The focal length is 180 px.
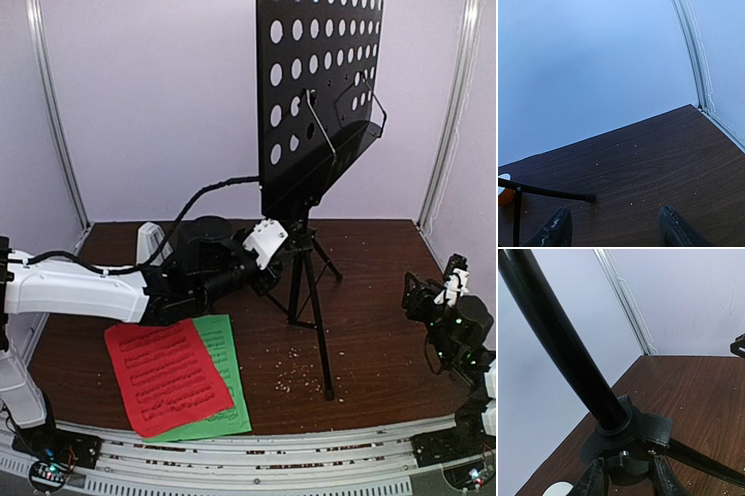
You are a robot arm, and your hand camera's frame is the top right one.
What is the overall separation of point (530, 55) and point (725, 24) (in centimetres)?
55.2

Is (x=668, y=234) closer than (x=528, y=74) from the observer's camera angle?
Yes

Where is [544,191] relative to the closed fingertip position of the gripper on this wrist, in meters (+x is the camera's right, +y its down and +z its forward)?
(-0.123, 0.059, 0.162)

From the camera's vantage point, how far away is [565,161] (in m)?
0.51

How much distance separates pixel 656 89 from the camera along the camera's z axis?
54.3 centimetres

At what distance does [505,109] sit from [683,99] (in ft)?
2.09

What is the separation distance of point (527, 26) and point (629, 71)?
0.36 meters

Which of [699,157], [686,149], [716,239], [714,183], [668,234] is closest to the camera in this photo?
[668,234]

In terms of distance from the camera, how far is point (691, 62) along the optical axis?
50.8 cm

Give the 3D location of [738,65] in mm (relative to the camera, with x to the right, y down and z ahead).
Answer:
(262, -126, 314)

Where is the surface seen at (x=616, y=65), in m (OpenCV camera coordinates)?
(-0.015, -0.176, 0.508)

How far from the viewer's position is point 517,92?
521 mm

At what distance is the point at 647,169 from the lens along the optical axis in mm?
369

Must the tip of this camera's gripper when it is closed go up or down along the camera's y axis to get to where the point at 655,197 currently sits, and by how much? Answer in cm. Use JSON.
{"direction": "down", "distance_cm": 8.0}

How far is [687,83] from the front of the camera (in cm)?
53.9

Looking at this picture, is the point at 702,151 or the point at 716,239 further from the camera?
the point at 702,151

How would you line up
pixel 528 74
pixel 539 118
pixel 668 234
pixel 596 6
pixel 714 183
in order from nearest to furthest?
pixel 668 234, pixel 714 183, pixel 596 6, pixel 528 74, pixel 539 118

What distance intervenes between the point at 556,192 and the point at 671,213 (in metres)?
0.25

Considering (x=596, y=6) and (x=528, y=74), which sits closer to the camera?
(x=596, y=6)

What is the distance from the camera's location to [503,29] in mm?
429

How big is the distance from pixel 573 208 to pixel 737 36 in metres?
0.50

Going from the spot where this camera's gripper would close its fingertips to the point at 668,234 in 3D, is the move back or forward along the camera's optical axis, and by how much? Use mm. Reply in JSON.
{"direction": "back", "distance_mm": 18}

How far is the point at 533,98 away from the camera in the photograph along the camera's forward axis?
53.4 centimetres

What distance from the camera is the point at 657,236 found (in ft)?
0.73

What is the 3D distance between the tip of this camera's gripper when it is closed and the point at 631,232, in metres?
0.20

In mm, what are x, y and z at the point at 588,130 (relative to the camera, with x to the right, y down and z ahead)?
(-111, 24, 589)

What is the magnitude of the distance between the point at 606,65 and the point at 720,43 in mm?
327
